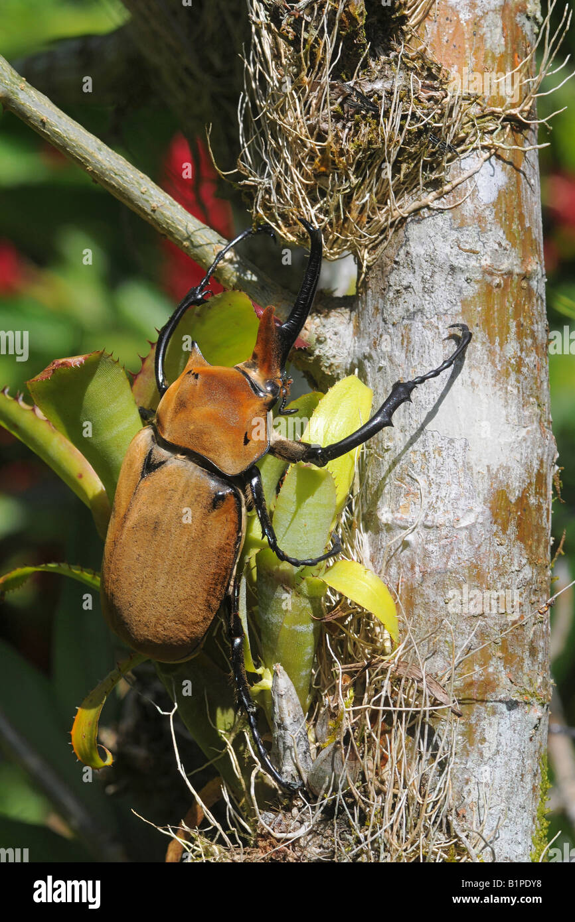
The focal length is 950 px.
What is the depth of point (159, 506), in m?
0.207
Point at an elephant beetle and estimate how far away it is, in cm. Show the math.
Pixel: (212, 486)
Opposite edges: (153, 657), (309, 228)
Apparent size = √((309 − 153)² + (657 − 228)²) = 456 px
Real size ≈ 10.0 cm
Distance = focal length × real size ÷ apparent size = 950 × 10.0 ÷ 456 = 20.8 cm
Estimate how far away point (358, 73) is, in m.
0.204
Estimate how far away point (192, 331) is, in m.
0.218
